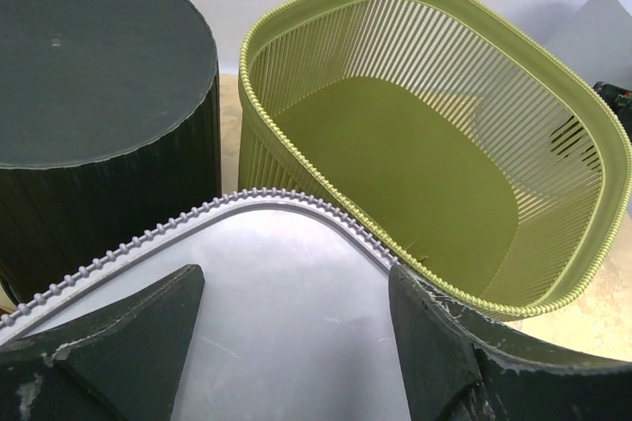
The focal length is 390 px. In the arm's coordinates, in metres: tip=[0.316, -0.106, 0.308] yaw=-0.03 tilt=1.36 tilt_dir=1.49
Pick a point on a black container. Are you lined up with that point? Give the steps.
Black container: pixel (75, 100)
Spot straight below the gripper: (288, 283)
Offset right in the picture ≈ -0.115 m
Offset up in the picture ≈ 0.099 m
Picture right, in the arm's axes = (cos(yaw), sin(yaw)) = (cos(-0.03), sin(-0.03)) = (1.000, -0.030)
Picture up, in the arm's axes = (-sin(yaw), cos(yaw)) = (0.030, 1.000)
Move = offset right × picture right + offset up × picture up = -0.115 × (1.000, -0.030) + 0.099 × (0.030, 1.000) = (-0.112, 0.102) m
Target = tip + move = (0.316, -0.106) + (-0.112, 0.102) = (0.204, -0.004) m
Length of the move = √((-0.112)² + 0.102²) = 0.151 m
Lined up (within 0.02 m)? 0.151 ≥ 0.02, so no
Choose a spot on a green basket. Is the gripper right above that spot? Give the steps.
Green basket: pixel (419, 119)
Spot straight below the gripper: (288, 283)
Offset right in the picture ≈ 0.157 m
Offset up in the picture ≈ 0.234 m
Picture right, in the arm's axes = (cos(yaw), sin(yaw)) = (cos(-0.03), sin(-0.03)) = (1.000, -0.030)
Picture up, in the arm's axes = (-sin(yaw), cos(yaw)) = (0.030, 1.000)
Move = offset right × picture right + offset up × picture up = 0.157 × (1.000, -0.030) + 0.234 × (0.030, 1.000) = (0.164, 0.229) m
Target = tip + move = (0.316, -0.106) + (0.164, 0.229) = (0.480, 0.123) m
Length of the move = √(0.164² + 0.229²) = 0.282 m
Lined up (within 0.02 m)? 0.282 ≥ 0.02, so no
